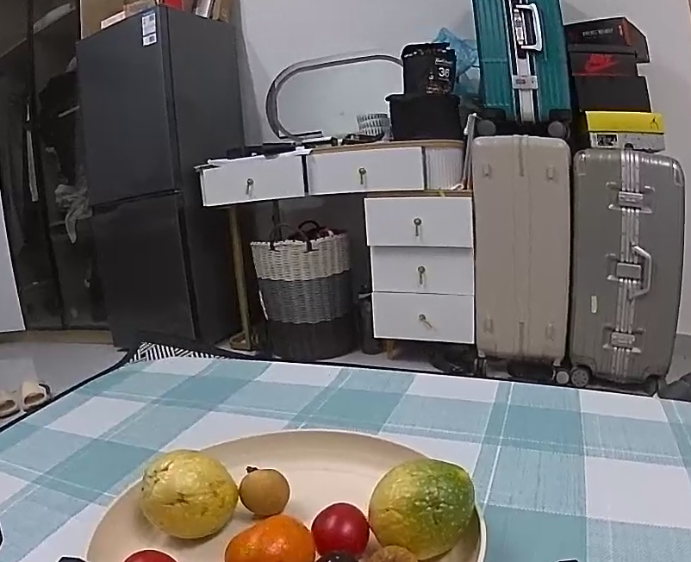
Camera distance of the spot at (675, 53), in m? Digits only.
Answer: 1.67
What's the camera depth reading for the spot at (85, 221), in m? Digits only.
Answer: 2.43
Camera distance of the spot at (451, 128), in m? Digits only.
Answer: 1.78
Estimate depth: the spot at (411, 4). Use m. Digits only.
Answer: 2.00
